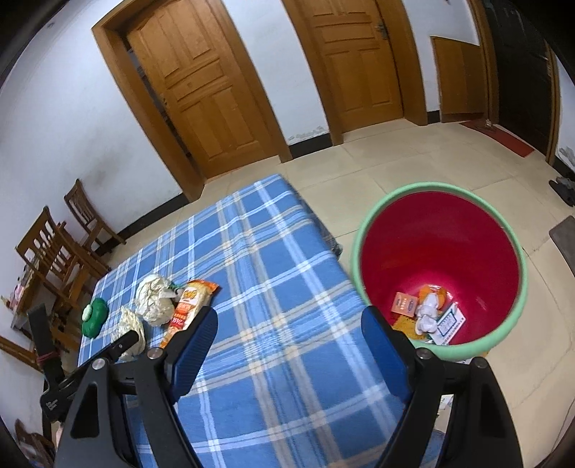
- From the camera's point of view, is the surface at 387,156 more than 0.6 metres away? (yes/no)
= yes
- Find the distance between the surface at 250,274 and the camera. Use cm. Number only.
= 26.4
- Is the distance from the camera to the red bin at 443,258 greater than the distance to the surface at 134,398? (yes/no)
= yes
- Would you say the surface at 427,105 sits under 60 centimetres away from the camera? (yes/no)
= no
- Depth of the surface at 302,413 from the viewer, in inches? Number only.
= 5.6
